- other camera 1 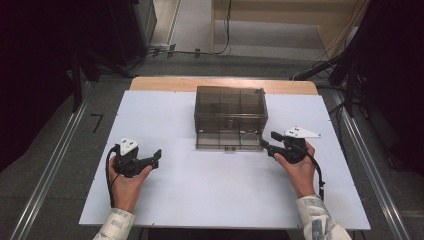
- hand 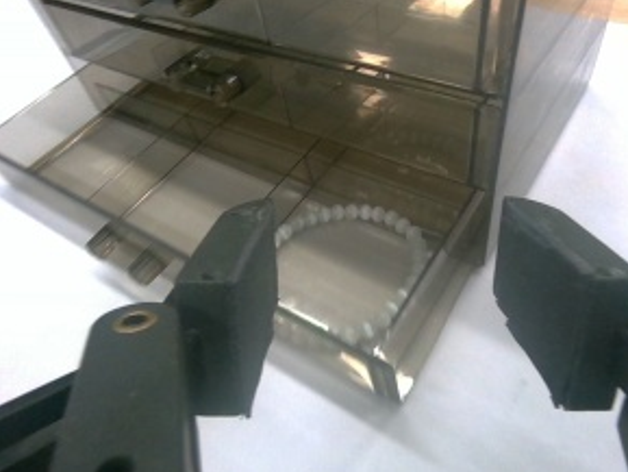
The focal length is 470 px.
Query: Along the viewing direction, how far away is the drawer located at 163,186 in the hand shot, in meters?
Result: 0.230 meters
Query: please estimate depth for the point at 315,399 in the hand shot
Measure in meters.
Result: 0.150 meters
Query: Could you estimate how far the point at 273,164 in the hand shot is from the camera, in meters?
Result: 0.224 meters
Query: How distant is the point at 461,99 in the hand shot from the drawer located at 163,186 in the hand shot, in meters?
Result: 0.152 meters
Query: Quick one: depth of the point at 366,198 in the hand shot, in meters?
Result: 0.199 meters
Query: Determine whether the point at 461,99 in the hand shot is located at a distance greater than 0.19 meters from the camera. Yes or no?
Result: no
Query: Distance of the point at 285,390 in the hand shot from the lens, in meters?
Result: 0.155 meters
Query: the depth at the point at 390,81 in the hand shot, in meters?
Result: 0.138 meters
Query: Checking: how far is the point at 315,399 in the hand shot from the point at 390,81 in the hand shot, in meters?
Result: 0.100 meters
